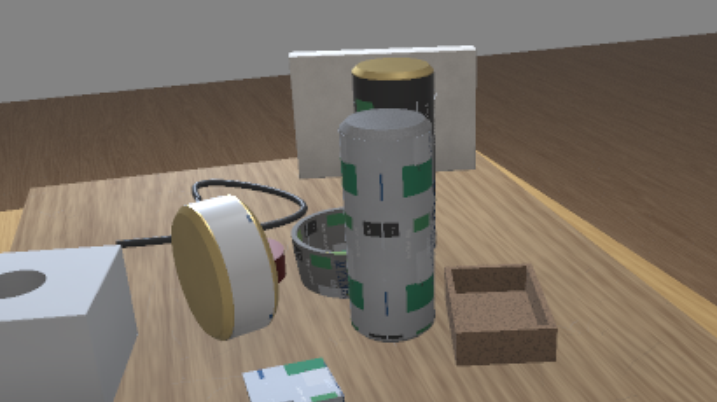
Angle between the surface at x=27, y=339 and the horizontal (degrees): 90°
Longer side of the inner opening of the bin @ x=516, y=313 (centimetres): 7.8 cm
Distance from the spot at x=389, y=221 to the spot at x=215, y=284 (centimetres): 10.4 cm
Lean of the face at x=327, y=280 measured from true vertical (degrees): 8°
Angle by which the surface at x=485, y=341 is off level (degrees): 90°
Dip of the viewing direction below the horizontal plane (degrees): 21°
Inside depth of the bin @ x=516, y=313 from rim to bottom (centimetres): 1.9 cm
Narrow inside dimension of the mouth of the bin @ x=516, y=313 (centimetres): 5.0 cm
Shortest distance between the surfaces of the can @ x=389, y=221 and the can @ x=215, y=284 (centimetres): 4.2 cm
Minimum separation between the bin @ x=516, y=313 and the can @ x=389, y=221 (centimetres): 0.9 cm
